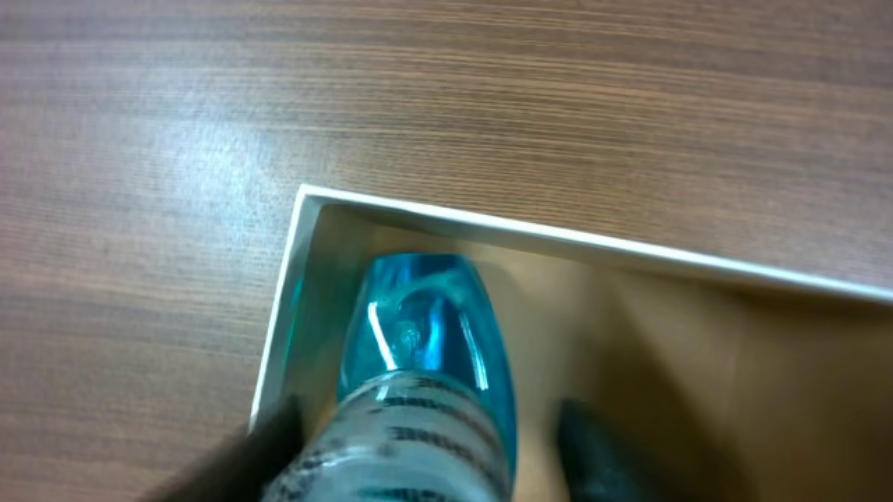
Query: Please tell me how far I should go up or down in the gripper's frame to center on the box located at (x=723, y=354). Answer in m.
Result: 0.065 down
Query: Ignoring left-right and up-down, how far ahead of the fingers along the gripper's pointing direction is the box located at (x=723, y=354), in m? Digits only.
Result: 0.105
